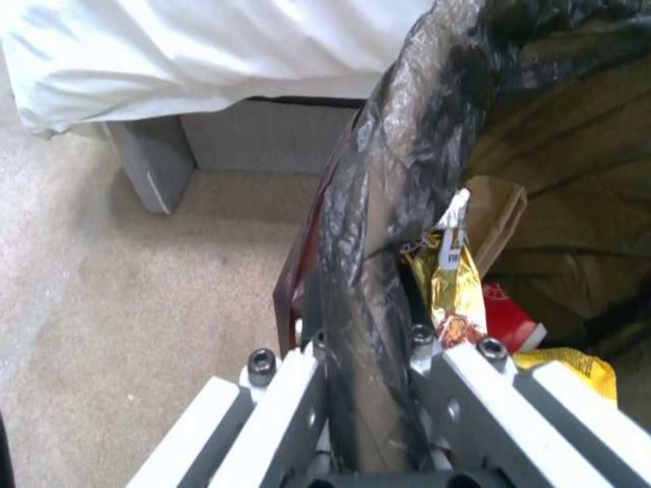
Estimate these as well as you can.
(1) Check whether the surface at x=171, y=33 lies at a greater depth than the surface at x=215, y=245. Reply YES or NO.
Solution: NO
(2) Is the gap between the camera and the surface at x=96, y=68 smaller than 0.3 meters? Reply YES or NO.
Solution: NO
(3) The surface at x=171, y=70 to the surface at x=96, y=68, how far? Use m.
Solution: 0.097 meters
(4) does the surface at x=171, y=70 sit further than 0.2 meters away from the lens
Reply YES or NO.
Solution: YES
